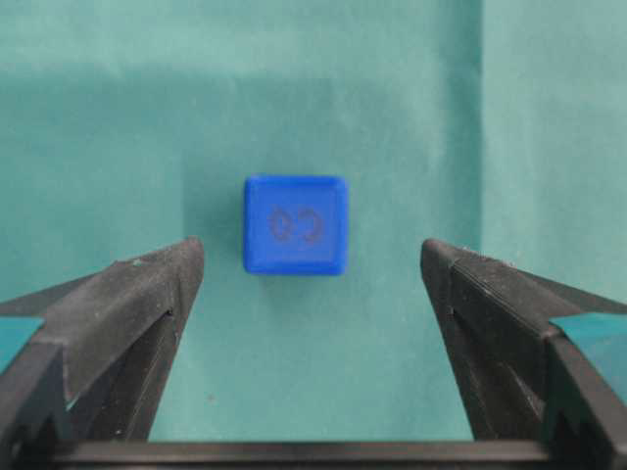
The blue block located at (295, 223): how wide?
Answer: Approx. 4 centimeters.
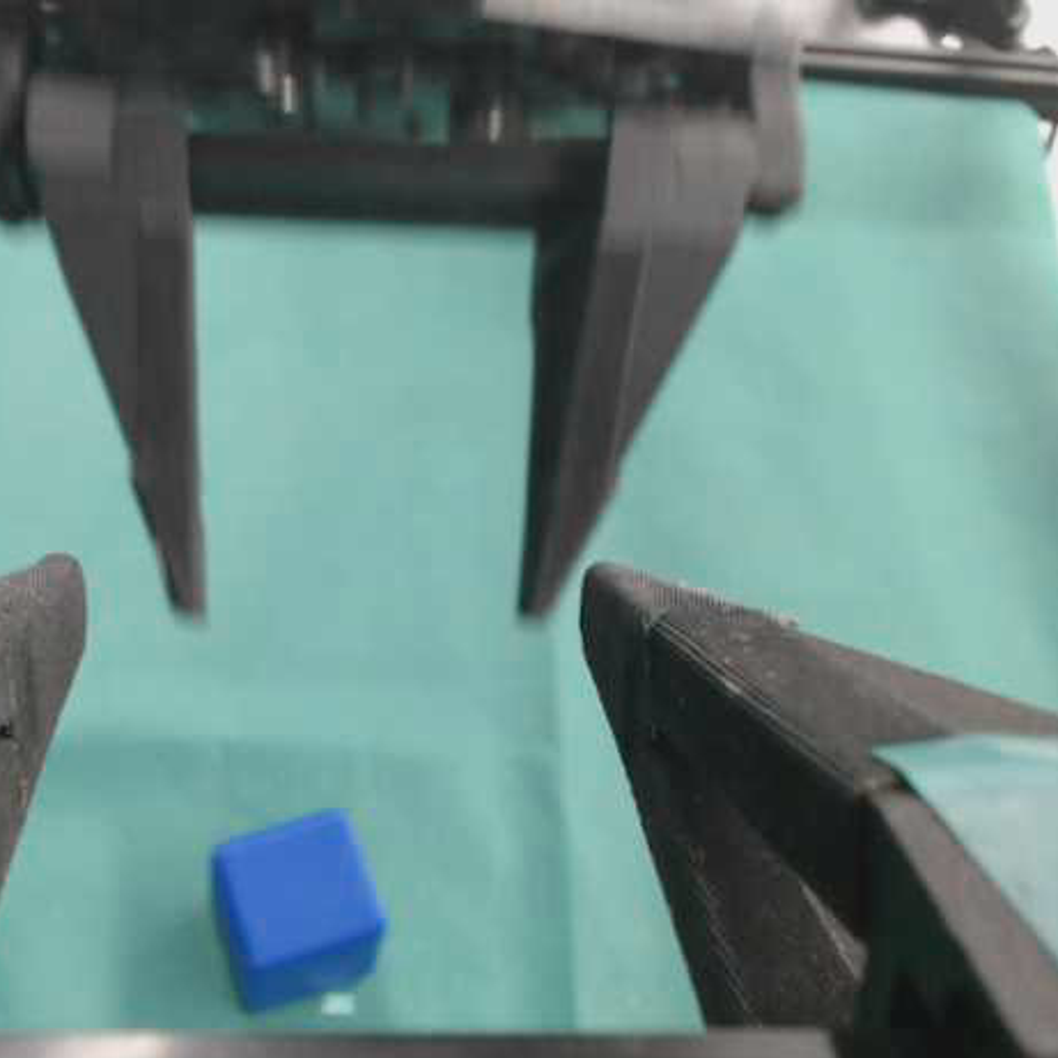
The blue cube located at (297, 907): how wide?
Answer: Approx. 4 centimeters.
